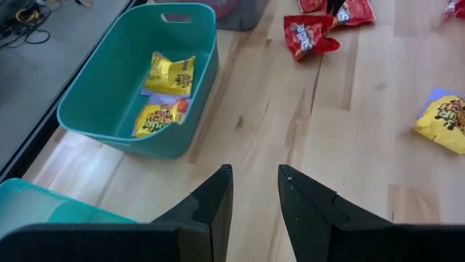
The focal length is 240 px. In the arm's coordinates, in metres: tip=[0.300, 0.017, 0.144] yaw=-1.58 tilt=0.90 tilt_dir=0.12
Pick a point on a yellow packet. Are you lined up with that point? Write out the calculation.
Yellow packet: pixel (170, 78)
Going straight down, the gripper lands at: (268, 229)
Offset right in the picture ~ -0.121 m
Offset up in the picture ~ 0.194 m
Picture right, in the arm's axes = (cos(yaw), sin(yaw)) = (cos(-1.58), sin(-1.58)) = (-0.009, -1.000)
Picture up, in the arm's axes = (-sin(yaw), cos(yaw)) = (1.000, -0.009)
Move = offset right * picture right + offset up * picture up = -0.121 * (-0.009, -1.000) + 0.194 * (1.000, -0.009) = (0.195, 0.119) m
Target = tip + move = (0.300, 0.017) + (0.195, 0.119) = (0.495, 0.136) m
Distance to move = sqrt(0.195**2 + 0.119**2) = 0.228 m
Lined up (within 0.02 m)? 0.228 >= 0.02, so no
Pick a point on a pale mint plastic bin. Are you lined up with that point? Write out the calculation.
Pale mint plastic bin: pixel (33, 204)
Going straight down, the gripper lands at: (268, 229)
Offset right in the picture ~ -0.268 m
Offset up in the picture ~ 0.029 m
Picture right, in the arm's axes = (cos(yaw), sin(yaw)) = (cos(-1.58), sin(-1.58)) = (-0.009, -1.000)
Picture up, in the arm's axes = (-sin(yaw), cos(yaw)) = (1.000, -0.009)
Move = offset right * picture right + offset up * picture up = -0.268 * (-0.009, -1.000) + 0.029 * (1.000, -0.009) = (0.031, 0.268) m
Target = tip + move = (0.300, 0.017) + (0.031, 0.268) = (0.331, 0.285) m
Distance to move = sqrt(0.031**2 + 0.268**2) = 0.270 m
Lined up (within 0.02 m)? 0.270 >= 0.02, so no
